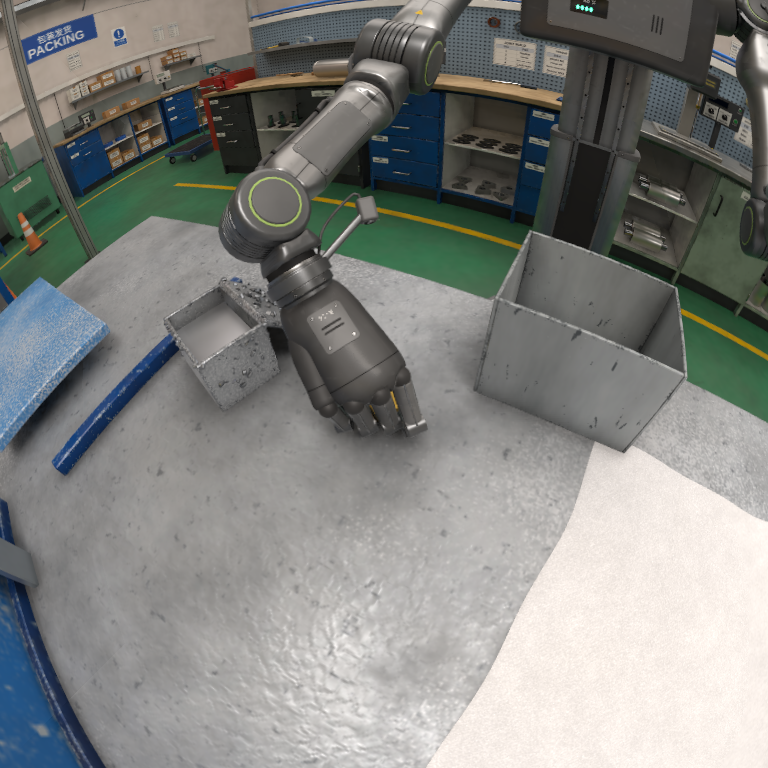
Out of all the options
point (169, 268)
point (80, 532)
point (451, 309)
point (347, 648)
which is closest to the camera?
point (347, 648)

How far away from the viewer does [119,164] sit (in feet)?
12.583

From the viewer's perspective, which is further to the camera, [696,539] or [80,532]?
[80,532]

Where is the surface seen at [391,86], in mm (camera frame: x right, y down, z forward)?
(9, -349, 356)

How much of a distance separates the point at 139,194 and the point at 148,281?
12.232 feet

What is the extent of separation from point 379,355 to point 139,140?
19.897 feet

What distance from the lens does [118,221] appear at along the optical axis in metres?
2.727

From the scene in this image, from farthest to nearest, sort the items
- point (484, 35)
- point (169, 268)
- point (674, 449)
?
point (484, 35) → point (169, 268) → point (674, 449)

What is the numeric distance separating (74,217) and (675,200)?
395.7 centimetres

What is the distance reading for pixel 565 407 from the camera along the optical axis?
384 millimetres

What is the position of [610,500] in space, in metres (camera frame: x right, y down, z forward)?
(0.242, 0.125, 0.349)

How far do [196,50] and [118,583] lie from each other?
24.968 ft

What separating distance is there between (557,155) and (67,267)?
343.4 centimetres

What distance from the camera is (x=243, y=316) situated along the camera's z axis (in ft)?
1.457

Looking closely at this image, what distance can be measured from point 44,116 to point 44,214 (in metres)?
1.557

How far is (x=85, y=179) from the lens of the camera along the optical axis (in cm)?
345.3

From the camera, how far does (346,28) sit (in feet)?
7.074

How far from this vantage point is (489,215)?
7.581 feet

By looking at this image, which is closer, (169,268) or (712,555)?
(712,555)

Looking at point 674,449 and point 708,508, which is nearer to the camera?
point 708,508

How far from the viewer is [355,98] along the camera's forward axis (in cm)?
34.7

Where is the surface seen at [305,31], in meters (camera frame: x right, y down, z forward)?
(-0.679, -3.051, 2.279)

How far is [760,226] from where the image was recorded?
0.358 m
